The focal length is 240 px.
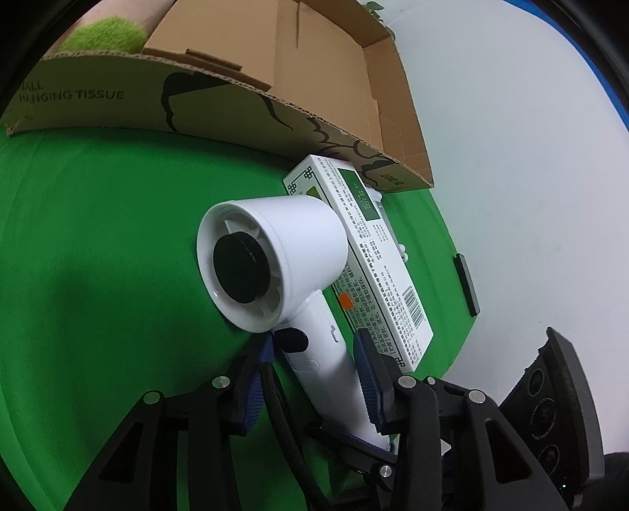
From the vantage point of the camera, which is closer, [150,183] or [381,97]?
[150,183]

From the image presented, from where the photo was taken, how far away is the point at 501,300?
0.568 meters

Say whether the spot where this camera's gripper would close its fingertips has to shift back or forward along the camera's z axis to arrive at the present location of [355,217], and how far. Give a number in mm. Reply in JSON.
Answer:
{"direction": "forward", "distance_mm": 56}

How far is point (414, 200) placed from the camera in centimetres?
48.6

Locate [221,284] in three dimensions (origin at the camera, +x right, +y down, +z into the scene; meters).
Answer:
(-0.048, 0.007, 0.120)

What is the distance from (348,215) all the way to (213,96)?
0.426 ft

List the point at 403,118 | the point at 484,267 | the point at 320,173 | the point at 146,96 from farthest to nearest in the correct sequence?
the point at 484,267
the point at 403,118
the point at 320,173
the point at 146,96

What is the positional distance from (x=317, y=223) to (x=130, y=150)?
0.138 meters

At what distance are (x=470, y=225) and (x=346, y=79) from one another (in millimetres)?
576

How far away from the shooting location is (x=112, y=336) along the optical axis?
0.267 feet

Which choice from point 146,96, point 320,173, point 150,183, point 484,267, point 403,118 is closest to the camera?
point 146,96

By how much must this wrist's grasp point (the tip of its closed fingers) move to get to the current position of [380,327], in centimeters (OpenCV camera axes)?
(5.3, 1.0, 5.2)

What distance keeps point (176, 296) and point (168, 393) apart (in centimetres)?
5.1

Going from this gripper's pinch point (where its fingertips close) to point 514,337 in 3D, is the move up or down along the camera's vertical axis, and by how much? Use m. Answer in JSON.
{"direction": "down", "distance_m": 0.169}

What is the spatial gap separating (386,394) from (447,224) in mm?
764

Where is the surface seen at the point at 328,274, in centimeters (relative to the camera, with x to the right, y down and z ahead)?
(0.8, 0.2, 12.7)

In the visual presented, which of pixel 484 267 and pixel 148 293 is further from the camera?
pixel 484 267

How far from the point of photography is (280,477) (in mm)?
107

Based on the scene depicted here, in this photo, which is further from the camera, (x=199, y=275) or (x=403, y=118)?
(x=403, y=118)

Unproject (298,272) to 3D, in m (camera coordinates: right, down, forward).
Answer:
(-0.006, 0.001, 0.106)

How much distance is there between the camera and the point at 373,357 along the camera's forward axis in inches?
3.53

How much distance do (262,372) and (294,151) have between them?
0.191 m

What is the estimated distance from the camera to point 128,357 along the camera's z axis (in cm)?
8.4

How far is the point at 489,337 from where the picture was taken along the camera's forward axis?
591mm

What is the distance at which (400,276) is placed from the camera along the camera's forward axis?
0.203 m

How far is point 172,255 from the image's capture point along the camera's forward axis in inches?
4.66

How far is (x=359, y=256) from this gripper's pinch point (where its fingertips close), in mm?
74
